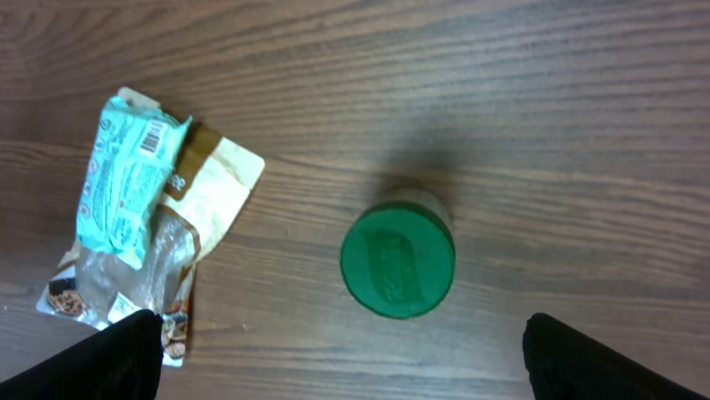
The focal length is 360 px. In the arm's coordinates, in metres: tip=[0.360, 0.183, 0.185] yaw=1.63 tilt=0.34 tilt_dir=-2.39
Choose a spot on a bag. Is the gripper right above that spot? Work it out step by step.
Bag: pixel (140, 232)
Spot straight below the gripper: (395, 230)
Gap right in the image ≈ -0.205 m
Gap up in the image ≈ -0.025 m
Image right, in the arm's axes = (cos(yaw), sin(yaw)) = (cos(1.63), sin(1.63)) = (-0.059, 0.998)
Image up, in the arm's axes = (-sin(yaw), cos(yaw)) = (-0.998, -0.059)
Move = gap right × image right + gap up × image up = -0.205 × (-0.059, 0.998) + (-0.025) × (-0.998, -0.059) = (0.037, -0.203) m
New position = tip + move = (0.360, 0.183) + (0.037, -0.203) = (0.397, -0.020) m
Length of the move = √(0.037² + (-0.203)²) = 0.206 m
Lined up (within 0.02 m)? 0.206 ≥ 0.02, so no
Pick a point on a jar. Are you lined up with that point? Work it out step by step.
Jar: pixel (396, 261)
Spot straight below the gripper: (395, 230)
Gap right in the image ≈ 0.001 m
Gap up in the image ≈ -0.018 m
Image right, in the arm's axes = (cos(yaw), sin(yaw)) = (cos(1.63), sin(1.63)) = (-0.059, 0.998)
Image up, in the arm's axes = (-sin(yaw), cos(yaw)) = (-0.998, -0.059)
Move = gap right × image right + gap up × image up = 0.001 × (-0.059, 0.998) + (-0.018) × (-0.998, -0.059) = (0.018, 0.002) m
New position = tip + move = (0.360, 0.183) + (0.018, 0.002) = (0.378, 0.185) m
Length of the move = √(0.018² + 0.002²) = 0.018 m
Lined up (within 0.02 m)? 0.018 < 0.02, so yes
